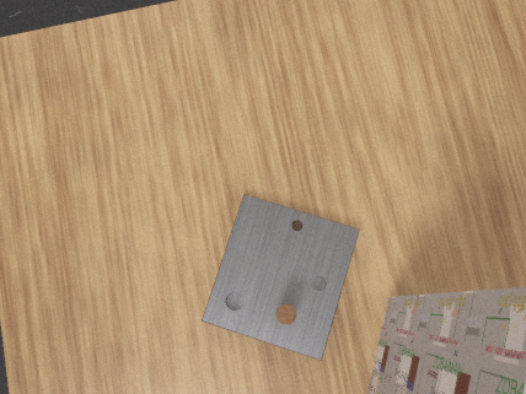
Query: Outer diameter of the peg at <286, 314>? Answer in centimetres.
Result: About 1 cm.
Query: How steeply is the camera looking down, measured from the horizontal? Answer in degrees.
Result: About 78 deg.
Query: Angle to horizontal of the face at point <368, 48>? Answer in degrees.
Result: About 0 deg.
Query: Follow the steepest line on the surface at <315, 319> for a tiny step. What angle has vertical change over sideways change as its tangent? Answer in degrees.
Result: About 0 deg.
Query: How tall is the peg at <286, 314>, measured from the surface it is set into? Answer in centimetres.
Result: About 3 cm.
